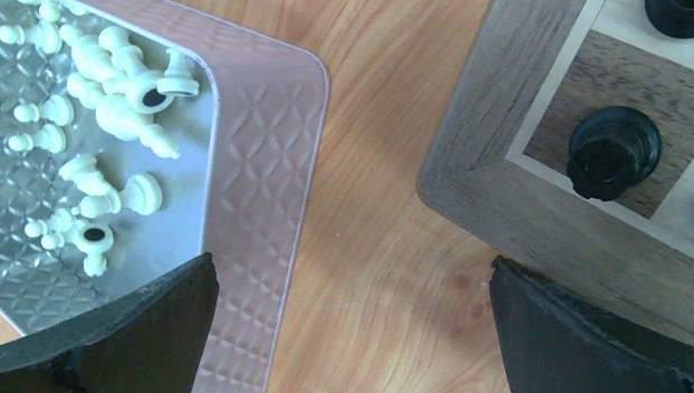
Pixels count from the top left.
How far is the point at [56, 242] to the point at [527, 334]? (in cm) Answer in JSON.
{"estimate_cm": 26.3}

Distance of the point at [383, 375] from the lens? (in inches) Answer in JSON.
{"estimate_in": 7.3}

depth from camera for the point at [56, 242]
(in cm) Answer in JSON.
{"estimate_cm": 27.5}

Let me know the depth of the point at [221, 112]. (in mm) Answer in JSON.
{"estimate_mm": 134}

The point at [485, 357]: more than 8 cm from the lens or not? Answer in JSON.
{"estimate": true}

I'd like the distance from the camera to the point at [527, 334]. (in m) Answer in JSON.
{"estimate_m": 0.117}

